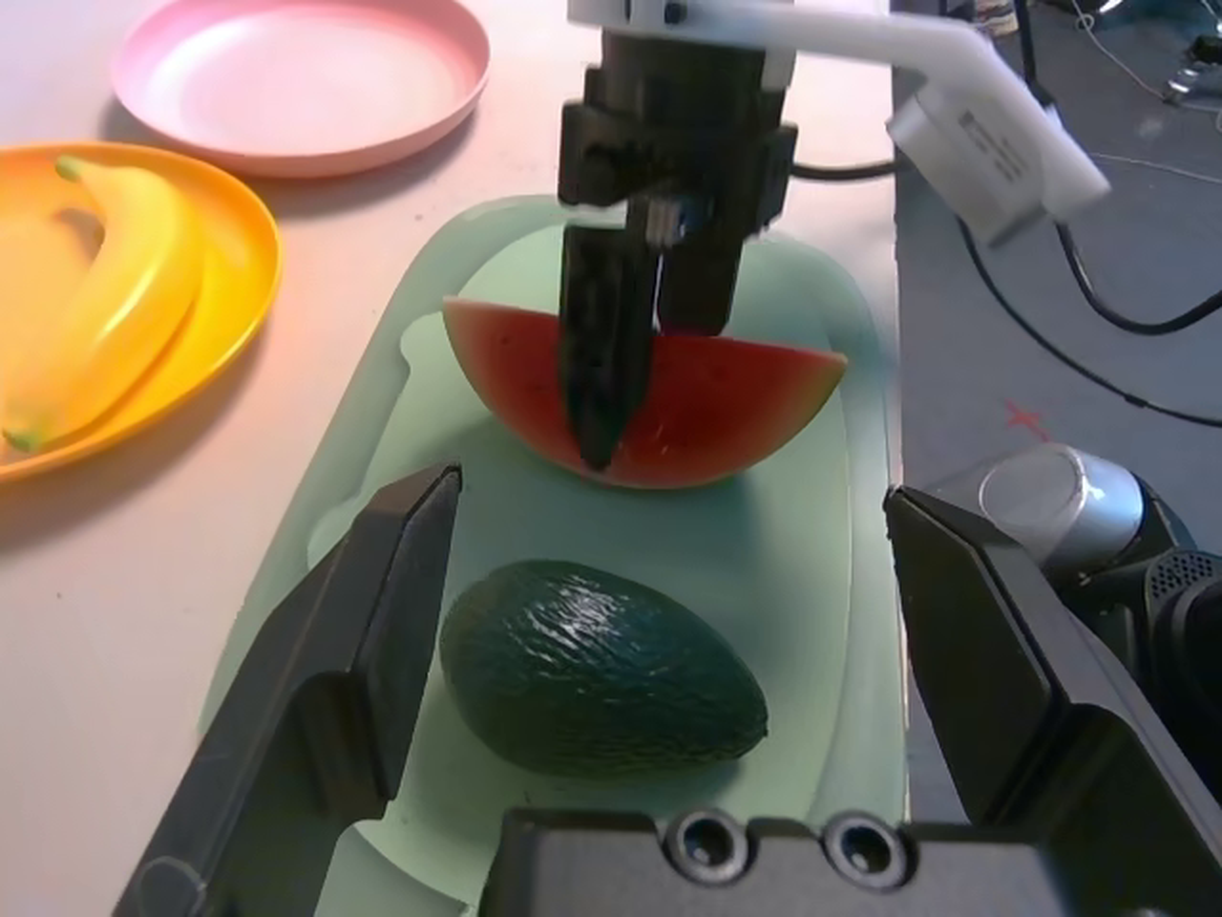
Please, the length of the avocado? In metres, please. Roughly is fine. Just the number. 0.07
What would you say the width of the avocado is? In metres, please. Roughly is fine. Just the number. 0.05
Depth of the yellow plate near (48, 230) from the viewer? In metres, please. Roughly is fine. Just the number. 0.32
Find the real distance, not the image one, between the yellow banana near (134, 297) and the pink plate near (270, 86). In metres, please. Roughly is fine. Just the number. 0.20
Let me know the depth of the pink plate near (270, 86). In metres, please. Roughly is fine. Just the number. 0.41
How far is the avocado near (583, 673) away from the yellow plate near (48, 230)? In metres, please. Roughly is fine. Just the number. 0.32
